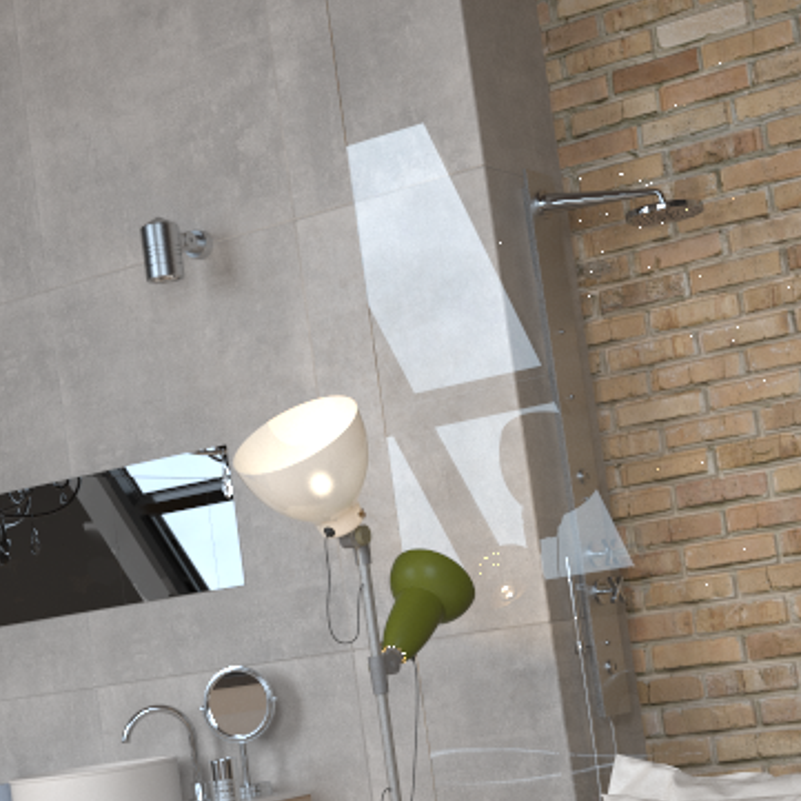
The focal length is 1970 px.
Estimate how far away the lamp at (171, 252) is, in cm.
520.6
